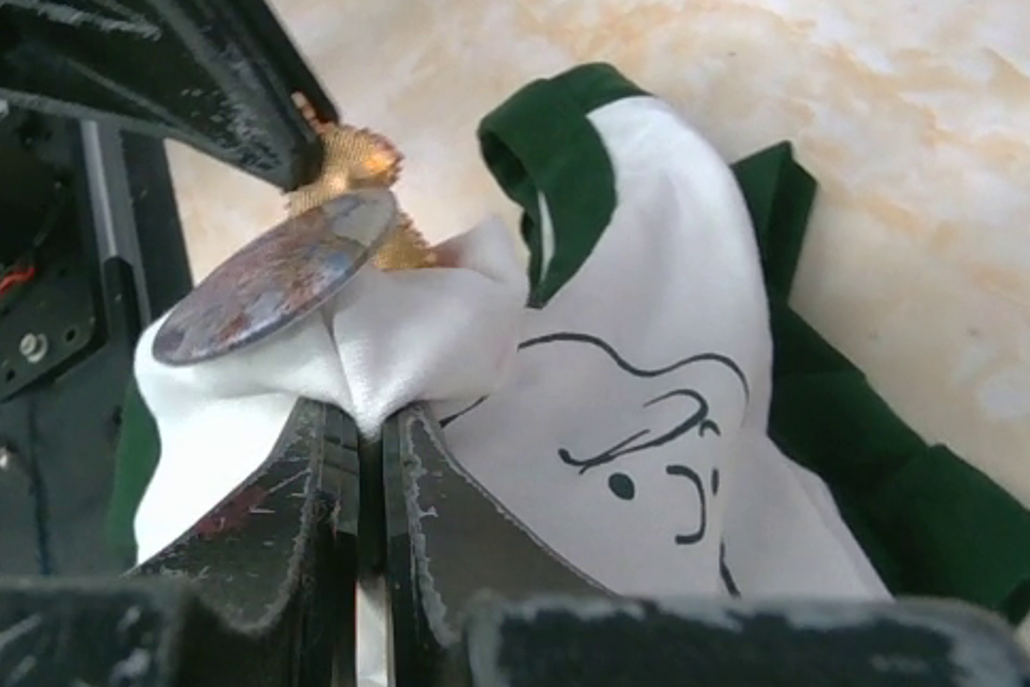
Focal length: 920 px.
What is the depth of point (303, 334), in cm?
13.4
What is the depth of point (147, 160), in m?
0.490
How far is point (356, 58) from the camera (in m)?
0.433
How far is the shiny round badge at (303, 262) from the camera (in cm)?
14.6
